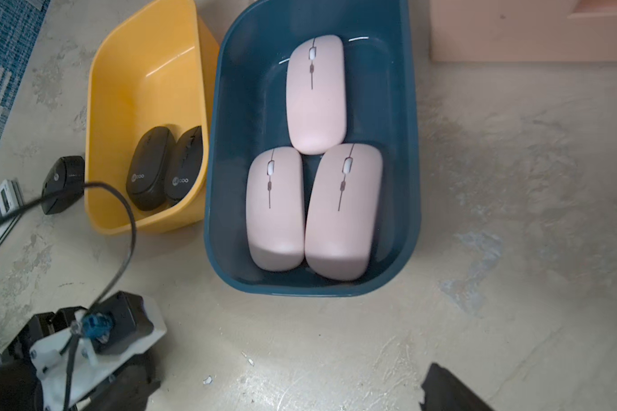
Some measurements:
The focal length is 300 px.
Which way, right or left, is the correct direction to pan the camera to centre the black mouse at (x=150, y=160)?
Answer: left
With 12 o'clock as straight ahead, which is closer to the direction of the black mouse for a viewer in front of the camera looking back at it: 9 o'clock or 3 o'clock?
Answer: 3 o'clock
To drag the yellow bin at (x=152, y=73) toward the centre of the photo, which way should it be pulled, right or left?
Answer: right
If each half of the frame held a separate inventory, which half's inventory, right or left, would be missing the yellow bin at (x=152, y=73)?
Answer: right
